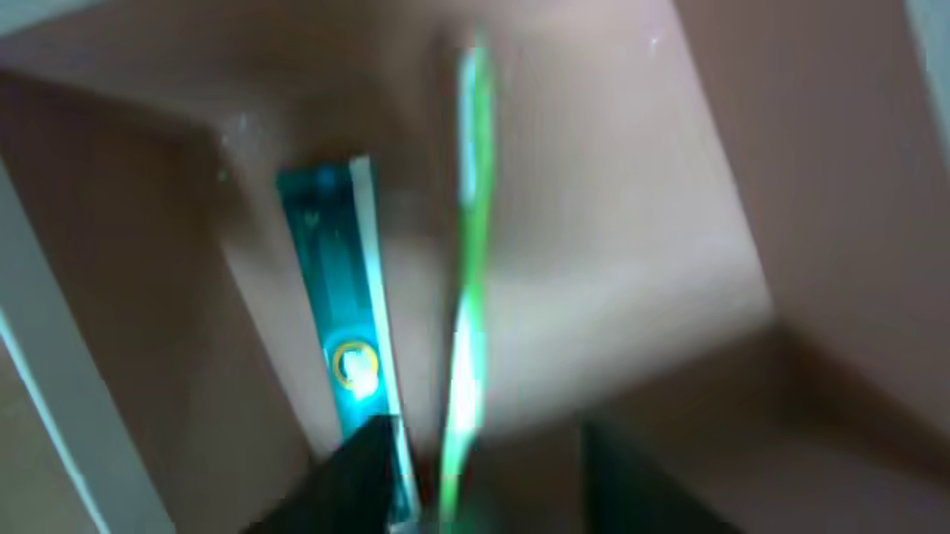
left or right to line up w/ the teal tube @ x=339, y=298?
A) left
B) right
A
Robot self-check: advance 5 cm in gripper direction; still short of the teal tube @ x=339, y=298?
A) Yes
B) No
A
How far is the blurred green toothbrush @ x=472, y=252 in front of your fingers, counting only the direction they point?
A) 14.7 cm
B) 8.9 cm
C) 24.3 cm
B
